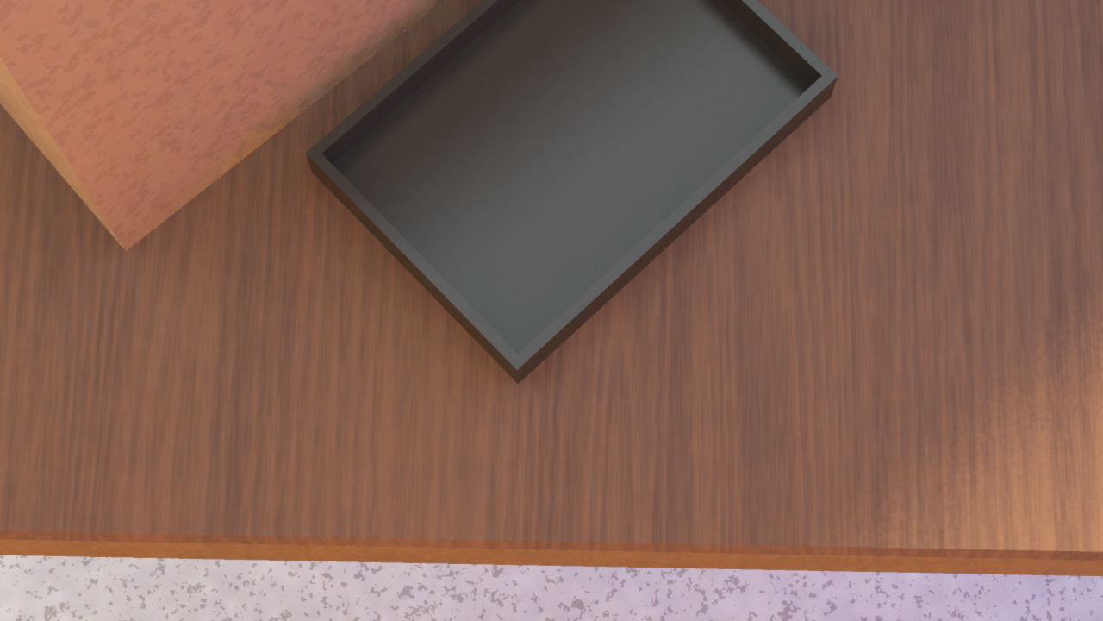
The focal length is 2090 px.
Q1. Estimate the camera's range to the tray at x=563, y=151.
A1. 23.0 inches

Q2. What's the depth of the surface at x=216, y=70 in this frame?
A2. 20.9 inches

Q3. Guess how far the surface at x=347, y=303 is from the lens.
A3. 22.7 inches

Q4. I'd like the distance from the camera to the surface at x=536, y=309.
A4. 22.5 inches

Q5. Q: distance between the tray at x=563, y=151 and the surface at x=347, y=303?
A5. 2.9 inches

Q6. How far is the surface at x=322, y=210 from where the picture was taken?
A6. 22.9 inches

